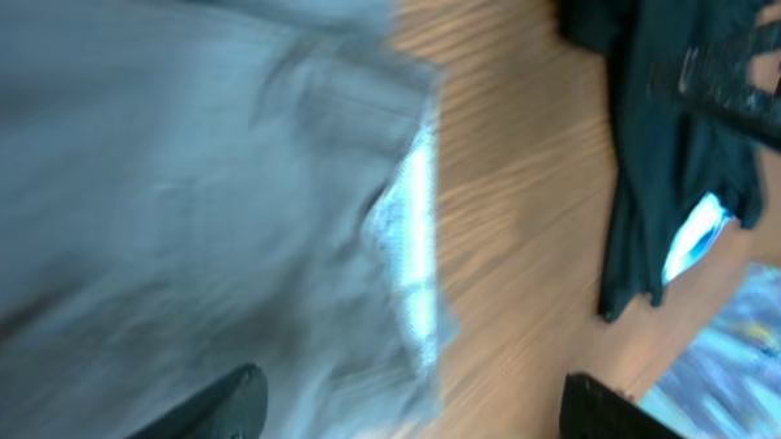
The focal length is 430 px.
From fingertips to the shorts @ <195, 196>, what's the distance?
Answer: 17 cm
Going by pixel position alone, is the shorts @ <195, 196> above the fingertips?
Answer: yes
